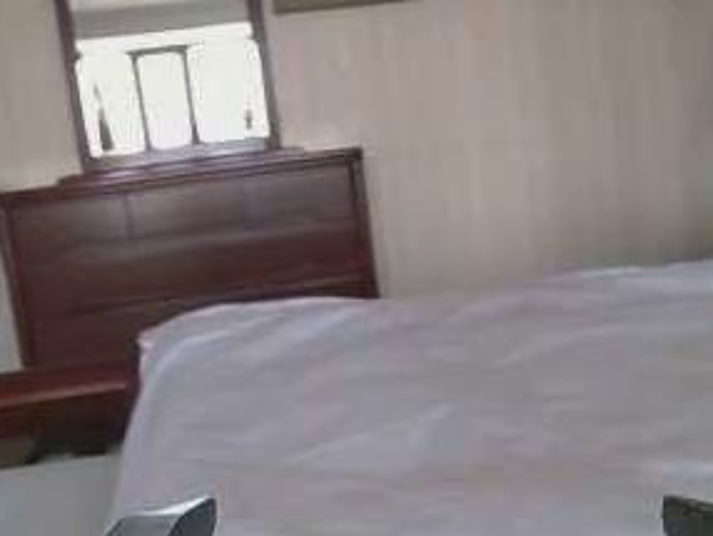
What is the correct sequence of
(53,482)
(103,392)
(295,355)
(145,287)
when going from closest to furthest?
(295,355) → (53,482) → (103,392) → (145,287)

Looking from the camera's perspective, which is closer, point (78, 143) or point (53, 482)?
point (53, 482)

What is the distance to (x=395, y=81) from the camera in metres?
3.645

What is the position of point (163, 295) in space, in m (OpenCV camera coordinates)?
(-0.607, 0.088, 3.130)

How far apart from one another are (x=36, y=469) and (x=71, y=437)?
1596 millimetres

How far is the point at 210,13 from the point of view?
348.3 centimetres

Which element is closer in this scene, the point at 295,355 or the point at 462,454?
the point at 462,454

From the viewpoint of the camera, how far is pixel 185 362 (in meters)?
1.400

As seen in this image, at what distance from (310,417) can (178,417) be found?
0.628ft

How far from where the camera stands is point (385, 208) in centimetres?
368.8

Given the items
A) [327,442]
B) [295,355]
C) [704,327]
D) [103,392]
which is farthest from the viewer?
[103,392]

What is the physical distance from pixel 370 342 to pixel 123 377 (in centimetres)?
54.2

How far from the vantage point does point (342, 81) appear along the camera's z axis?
3.615 m

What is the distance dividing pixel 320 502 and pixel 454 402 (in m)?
0.238

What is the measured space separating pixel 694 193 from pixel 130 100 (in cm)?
217.3

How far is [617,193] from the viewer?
3.813 meters

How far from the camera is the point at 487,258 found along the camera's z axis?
3763 millimetres

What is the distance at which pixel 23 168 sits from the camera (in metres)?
3.478

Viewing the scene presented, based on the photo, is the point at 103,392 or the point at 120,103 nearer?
the point at 103,392

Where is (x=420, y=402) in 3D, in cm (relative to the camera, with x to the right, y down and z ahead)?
(6.4, 13.5, 98.1)

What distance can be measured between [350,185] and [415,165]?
56.0 centimetres

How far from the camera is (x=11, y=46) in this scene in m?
3.433

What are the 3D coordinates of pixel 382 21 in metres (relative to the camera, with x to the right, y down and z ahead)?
(0.098, -0.898, 3.613)
